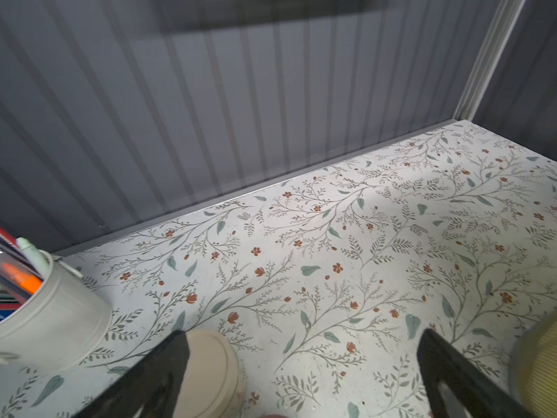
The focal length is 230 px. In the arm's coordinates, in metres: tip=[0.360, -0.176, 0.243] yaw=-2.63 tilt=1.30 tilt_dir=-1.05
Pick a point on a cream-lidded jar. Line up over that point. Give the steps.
Cream-lidded jar: pixel (209, 369)
Going straight down, the gripper lands: below the picture
Error right in the picture ≈ -0.096 m
Error up in the picture ≈ 0.033 m
Picture right, in the arm's axes = (cos(yaw), sin(yaw)) = (cos(-2.63), sin(-2.63)) = (-0.872, -0.490)
Picture up, in the arm's axes = (-sin(yaw), cos(yaw)) = (0.490, -0.872)
Move = error right × picture right + error up × picture up = -0.096 × (-0.872, -0.490) + 0.033 × (0.490, -0.872) = (0.100, 0.018) m
New position = tip + move = (0.360, -0.176) + (0.100, 0.018) = (0.460, -0.158) m
Length of the move = √(0.100² + 0.018²) = 0.102 m
Lined up before the move (within 0.02 m)? 0.102 ≥ 0.02, so no
